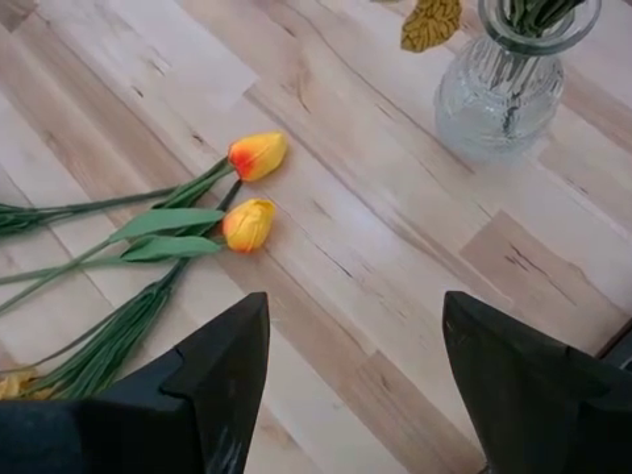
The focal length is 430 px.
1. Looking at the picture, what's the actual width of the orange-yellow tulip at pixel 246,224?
3.4 centimetres.
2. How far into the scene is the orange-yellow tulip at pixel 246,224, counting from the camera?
29.9 centimetres.
